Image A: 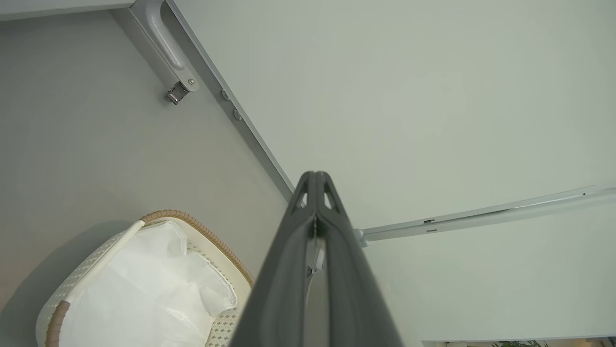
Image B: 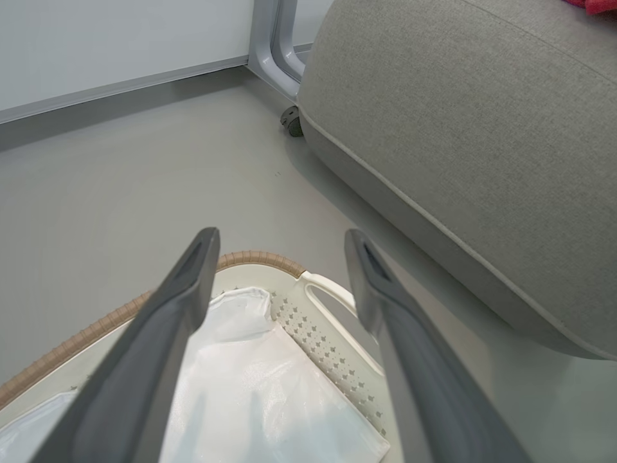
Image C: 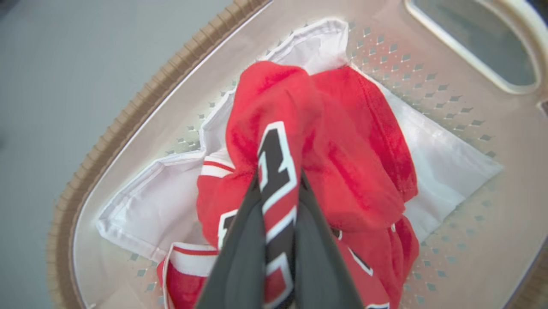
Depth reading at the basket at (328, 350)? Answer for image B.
30.5 centimetres.

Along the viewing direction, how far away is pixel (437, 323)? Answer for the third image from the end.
119.9 centimetres.

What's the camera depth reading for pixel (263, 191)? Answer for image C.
7.2 centimetres.

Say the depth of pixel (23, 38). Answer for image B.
33.9 centimetres.

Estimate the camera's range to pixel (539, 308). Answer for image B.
38.7 centimetres.

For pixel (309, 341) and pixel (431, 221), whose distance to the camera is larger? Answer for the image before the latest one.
Pixel (431, 221).

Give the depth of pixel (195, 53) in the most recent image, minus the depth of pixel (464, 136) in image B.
-22.6 centimetres.

